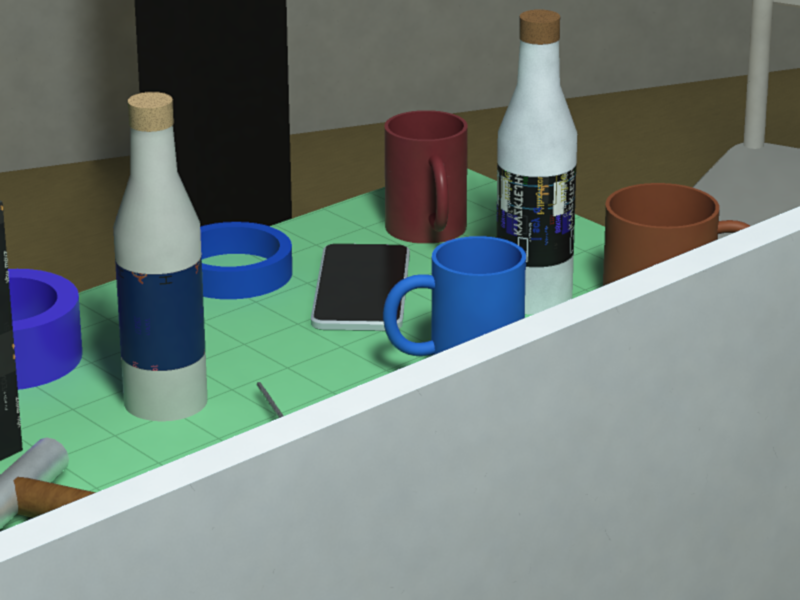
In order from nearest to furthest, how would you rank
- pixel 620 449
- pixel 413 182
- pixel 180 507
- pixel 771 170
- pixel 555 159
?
1. pixel 180 507
2. pixel 620 449
3. pixel 555 159
4. pixel 413 182
5. pixel 771 170

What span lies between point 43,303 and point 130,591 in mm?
813

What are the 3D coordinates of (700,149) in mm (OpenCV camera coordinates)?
(561, -281, 4566)

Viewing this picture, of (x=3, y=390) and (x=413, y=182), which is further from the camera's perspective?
(x=413, y=182)

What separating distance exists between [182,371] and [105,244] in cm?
250.4

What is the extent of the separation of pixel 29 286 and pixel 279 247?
8.56 inches

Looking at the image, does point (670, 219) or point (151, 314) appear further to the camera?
point (670, 219)

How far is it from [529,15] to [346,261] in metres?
0.267

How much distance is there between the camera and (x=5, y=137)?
4.457 meters

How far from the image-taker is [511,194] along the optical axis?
1.845m

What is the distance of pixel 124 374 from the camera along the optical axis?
5.681ft

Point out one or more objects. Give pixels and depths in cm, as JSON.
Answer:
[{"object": "mug", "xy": [464, 293], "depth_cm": 173.5}]

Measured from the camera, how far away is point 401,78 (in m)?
4.671

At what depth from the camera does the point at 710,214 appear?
188.3cm

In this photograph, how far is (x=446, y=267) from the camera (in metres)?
1.784

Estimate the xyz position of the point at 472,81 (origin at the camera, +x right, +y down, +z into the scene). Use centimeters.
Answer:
(14.0, -42.2, 472.4)

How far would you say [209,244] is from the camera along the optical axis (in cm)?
197.4

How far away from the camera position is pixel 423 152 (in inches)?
77.39
